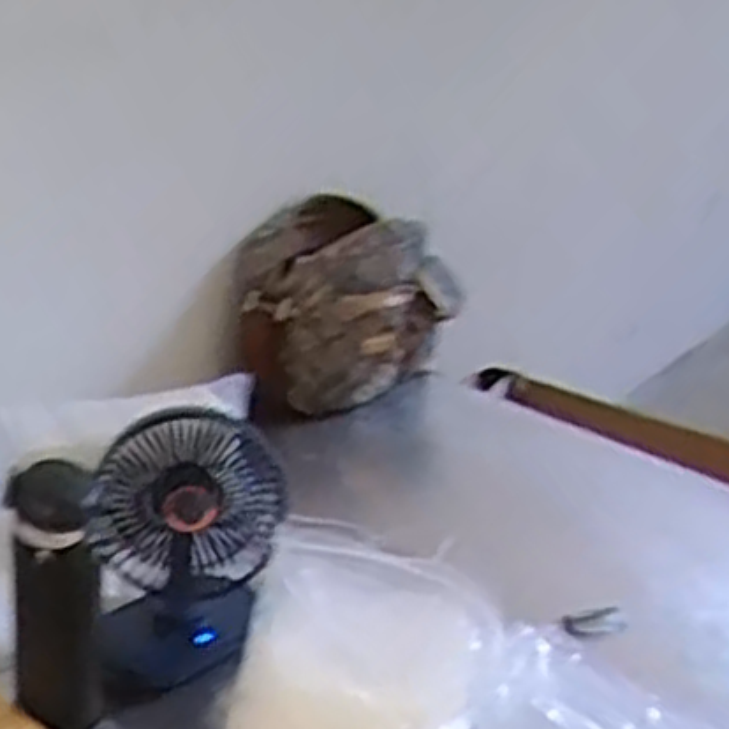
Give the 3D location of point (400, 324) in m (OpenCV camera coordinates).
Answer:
(0.042, -0.046, 1.444)

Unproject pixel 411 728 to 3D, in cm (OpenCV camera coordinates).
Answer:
(2.5, 19.4, 64.1)

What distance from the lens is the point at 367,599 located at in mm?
671

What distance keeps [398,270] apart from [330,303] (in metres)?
0.091

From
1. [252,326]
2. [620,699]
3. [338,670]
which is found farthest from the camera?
[252,326]

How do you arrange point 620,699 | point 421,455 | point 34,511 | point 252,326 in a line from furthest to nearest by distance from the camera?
point 421,455
point 252,326
point 620,699
point 34,511

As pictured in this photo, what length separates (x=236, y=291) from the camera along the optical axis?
139.8 cm

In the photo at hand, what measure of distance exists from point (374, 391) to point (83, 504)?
698 millimetres

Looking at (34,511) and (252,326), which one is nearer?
(34,511)

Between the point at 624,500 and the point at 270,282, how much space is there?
50.9 centimetres

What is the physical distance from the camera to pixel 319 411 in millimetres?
1422

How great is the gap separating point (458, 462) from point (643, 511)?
0.826ft

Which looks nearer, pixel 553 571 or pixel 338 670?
pixel 338 670

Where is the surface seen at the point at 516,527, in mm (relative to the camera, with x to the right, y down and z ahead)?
(200, 214, 1602)

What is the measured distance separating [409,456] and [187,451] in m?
0.627

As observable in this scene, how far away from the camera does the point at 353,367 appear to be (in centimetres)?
142.4

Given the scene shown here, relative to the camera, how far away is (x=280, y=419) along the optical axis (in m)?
1.419

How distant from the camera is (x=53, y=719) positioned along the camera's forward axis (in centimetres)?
84.4

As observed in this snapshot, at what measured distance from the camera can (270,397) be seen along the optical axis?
1.415 metres

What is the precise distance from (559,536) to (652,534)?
137 mm

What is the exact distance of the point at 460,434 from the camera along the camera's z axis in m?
1.605

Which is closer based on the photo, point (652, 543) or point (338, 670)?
point (338, 670)

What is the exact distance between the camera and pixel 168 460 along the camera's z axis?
92.4 centimetres
